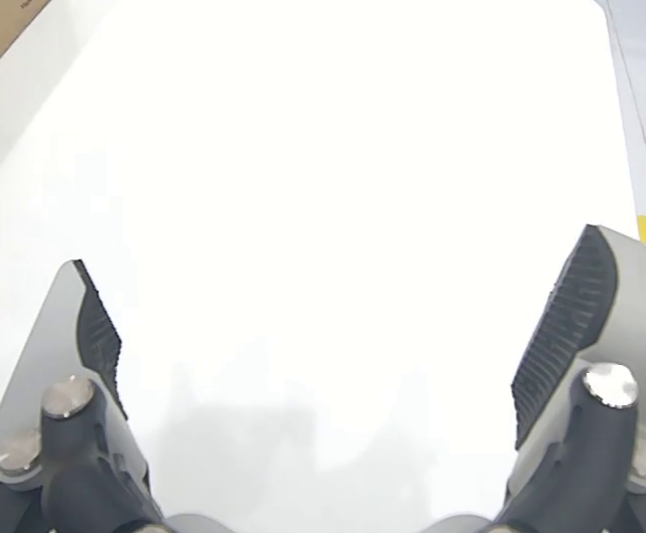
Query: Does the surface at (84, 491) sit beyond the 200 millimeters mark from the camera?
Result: No.
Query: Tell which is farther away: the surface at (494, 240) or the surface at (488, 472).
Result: surface at (494, 240)
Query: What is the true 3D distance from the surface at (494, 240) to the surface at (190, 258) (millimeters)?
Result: 173
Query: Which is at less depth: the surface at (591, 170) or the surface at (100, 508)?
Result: surface at (100, 508)
